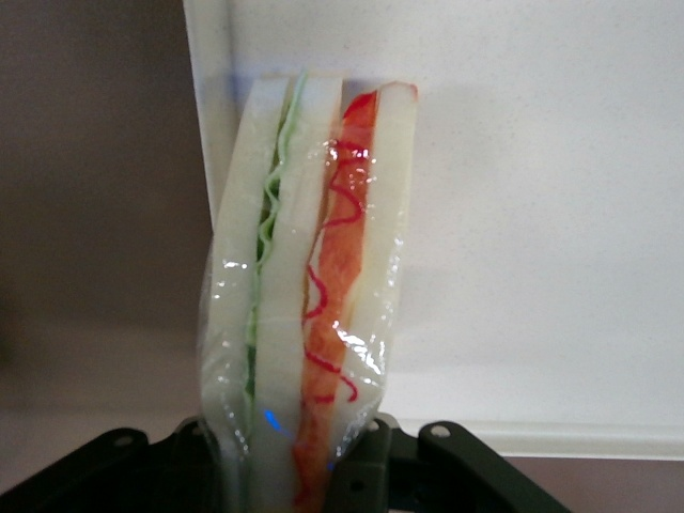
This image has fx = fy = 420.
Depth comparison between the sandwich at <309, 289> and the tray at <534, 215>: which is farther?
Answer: The tray
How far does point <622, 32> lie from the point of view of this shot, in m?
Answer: 0.134 metres
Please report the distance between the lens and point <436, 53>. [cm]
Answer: 13.7 centimetres
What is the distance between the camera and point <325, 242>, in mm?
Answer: 115 millimetres
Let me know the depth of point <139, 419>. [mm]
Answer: 254 millimetres
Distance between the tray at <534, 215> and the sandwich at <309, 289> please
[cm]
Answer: 11.1 centimetres
